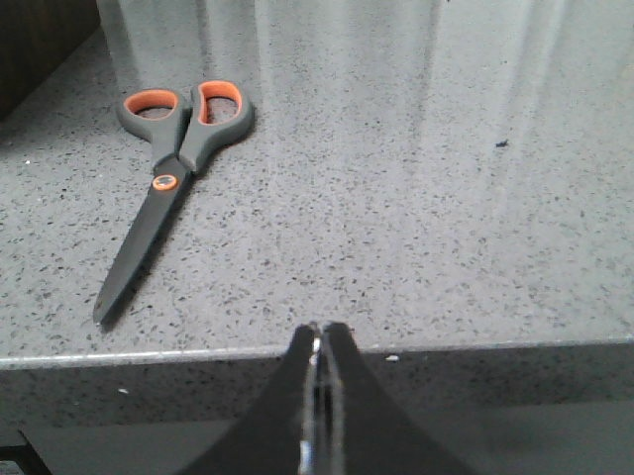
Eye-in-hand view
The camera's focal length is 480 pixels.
Prompt: which is nearer, point column 308, row 374 or the scissors seen at column 168, row 173
Use a full sentence.
Response: Between point column 308, row 374 and the scissors seen at column 168, row 173, the one more in the foreground is point column 308, row 374.

Prompt: What is the true 3D distance from point column 524, row 93 to the scissors seen at column 168, row 173? Use a full sentence.
Response: The scissors seen at column 168, row 173 lie at a distance from point column 524, row 93 of about 24.5 centimetres.

Prompt: Estimate depth: point column 524, row 93. Use a full sentence.
Response: From the lens, point column 524, row 93 is about 33.6 centimetres away.

